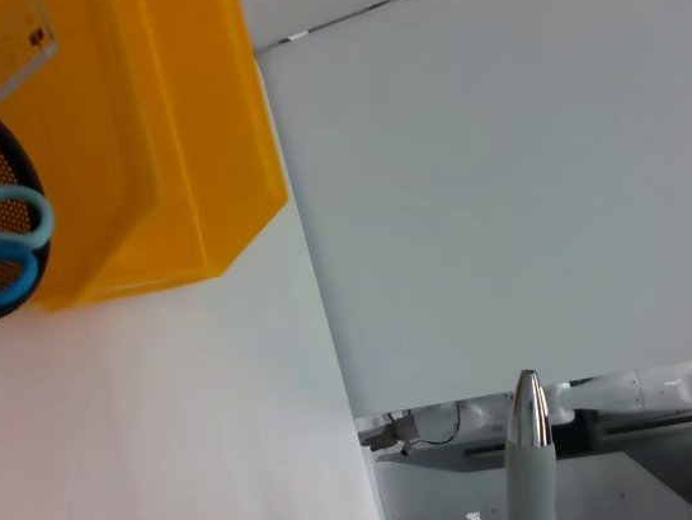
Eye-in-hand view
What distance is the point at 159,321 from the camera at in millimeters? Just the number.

522

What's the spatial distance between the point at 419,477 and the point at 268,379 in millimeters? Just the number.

1475

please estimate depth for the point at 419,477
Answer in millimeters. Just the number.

2019

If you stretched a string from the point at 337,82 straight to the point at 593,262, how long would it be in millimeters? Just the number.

306

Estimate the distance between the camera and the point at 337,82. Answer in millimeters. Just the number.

781

